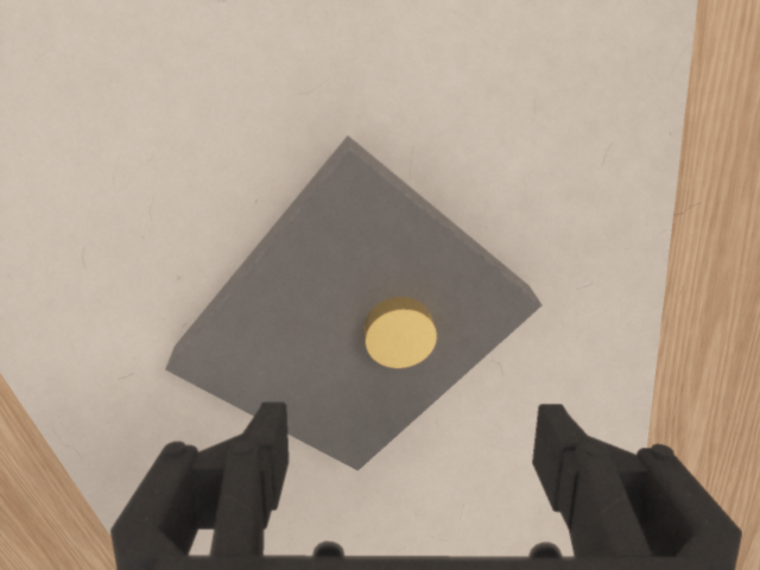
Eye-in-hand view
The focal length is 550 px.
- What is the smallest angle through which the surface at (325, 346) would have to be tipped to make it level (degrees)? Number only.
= 0
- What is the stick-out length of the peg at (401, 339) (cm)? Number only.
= 0.8
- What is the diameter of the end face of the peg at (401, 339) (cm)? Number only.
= 2.4
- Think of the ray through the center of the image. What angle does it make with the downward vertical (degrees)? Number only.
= 30
